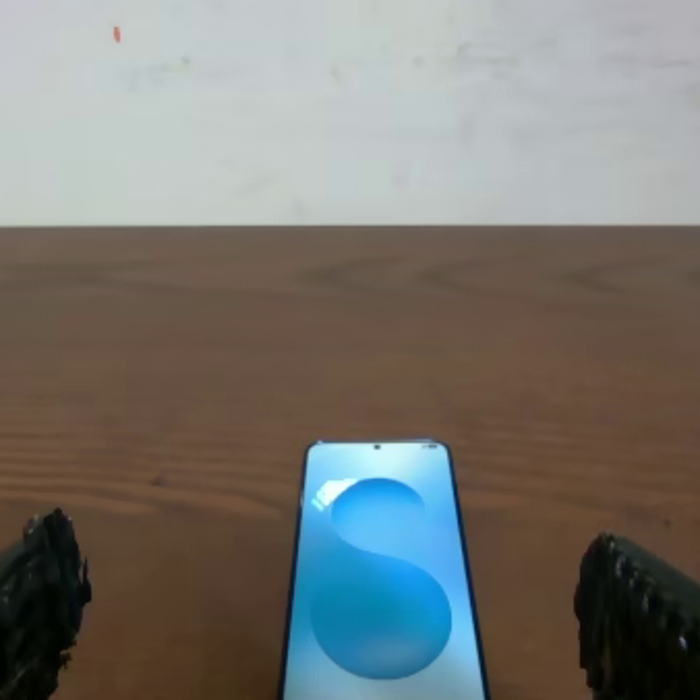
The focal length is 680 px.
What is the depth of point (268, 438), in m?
0.373
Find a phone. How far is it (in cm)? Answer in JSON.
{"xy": [382, 640], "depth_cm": 25.8}
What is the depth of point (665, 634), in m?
0.075
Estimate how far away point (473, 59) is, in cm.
54.1
